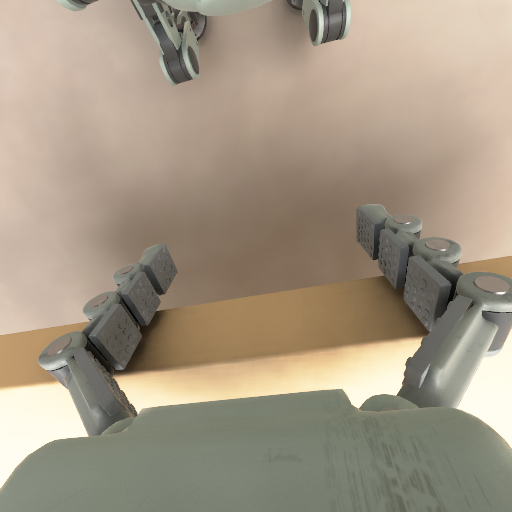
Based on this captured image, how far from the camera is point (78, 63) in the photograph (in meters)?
0.635

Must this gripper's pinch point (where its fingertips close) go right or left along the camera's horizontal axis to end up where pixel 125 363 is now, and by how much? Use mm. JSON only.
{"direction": "left", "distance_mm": 58}

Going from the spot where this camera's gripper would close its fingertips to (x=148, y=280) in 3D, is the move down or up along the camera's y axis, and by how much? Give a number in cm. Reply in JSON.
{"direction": "down", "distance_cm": 2.2}

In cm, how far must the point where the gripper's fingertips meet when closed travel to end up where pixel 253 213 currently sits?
71.3

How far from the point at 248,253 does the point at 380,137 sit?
0.572 meters

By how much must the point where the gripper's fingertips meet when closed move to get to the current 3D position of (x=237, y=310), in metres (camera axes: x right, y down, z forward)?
(-0.012, 0.037, -0.026)

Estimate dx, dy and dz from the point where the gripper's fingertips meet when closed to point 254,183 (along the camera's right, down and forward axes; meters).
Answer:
(-0.007, -0.231, 0.644)

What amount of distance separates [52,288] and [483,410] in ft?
4.459

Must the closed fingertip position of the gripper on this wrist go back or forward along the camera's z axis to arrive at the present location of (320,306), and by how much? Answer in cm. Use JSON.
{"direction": "back", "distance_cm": 3.6}

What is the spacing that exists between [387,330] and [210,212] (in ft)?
2.637

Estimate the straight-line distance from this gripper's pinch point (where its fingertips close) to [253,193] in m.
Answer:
0.691

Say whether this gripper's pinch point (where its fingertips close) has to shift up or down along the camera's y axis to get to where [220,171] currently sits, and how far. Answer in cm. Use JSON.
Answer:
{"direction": "up", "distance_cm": 26.4}

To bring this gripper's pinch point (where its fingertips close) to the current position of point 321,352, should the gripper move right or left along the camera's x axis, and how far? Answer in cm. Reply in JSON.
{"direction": "right", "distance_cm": 2.4}

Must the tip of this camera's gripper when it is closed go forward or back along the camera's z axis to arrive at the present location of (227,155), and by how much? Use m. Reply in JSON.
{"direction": "forward", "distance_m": 0.599}

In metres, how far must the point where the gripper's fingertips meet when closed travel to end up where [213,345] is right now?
0.068

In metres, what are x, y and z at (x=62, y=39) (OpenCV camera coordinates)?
(-0.492, -0.550, 0.610)

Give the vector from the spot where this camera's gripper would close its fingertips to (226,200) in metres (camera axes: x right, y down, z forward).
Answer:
(-0.104, -0.182, 0.675)

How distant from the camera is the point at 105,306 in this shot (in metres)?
0.104

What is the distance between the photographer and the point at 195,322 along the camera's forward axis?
0.122 m

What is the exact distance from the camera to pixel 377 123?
0.698 metres
